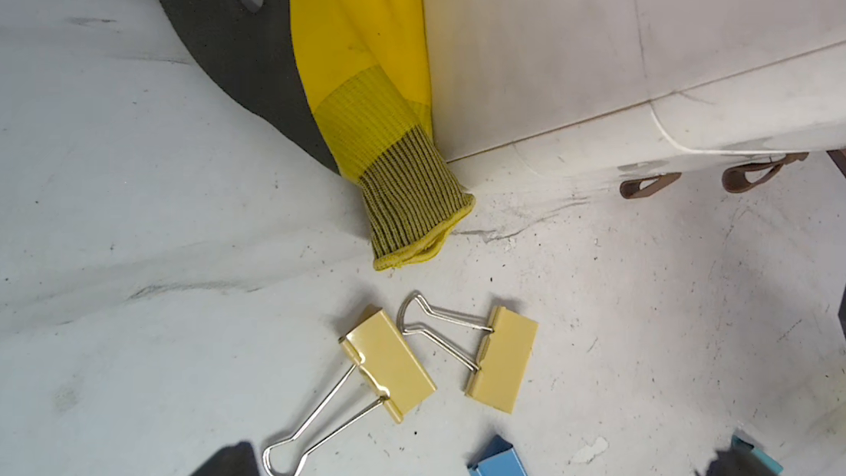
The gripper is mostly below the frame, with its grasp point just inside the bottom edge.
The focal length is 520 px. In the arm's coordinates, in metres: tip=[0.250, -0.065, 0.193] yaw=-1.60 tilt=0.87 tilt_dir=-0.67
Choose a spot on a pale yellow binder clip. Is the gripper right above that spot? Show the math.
Pale yellow binder clip: pixel (397, 377)
Spot straight below the gripper: (264, 365)
Offset right in the picture ≈ 0.060 m
Offset up in the picture ≈ -0.008 m
Picture right, in the arm's axes = (cos(yaw), sin(yaw)) = (cos(-1.60), sin(-1.60)) = (-0.029, -1.000)
Picture up, in the arm's axes = (-sin(yaw), cos(yaw)) = (1.000, -0.029)
Move = offset right · picture right + offset up · picture up = 0.060 · (-0.029, -1.000) + (-0.008) · (1.000, -0.029) = (-0.010, -0.060) m
New position = tip + move = (0.250, -0.065) + (-0.010, -0.060) = (0.240, -0.125) m
Length of the move = √((-0.010)² + (-0.060)²) = 0.061 m
Lined up (within 0.02 m)? 0.061 ≥ 0.02, so no
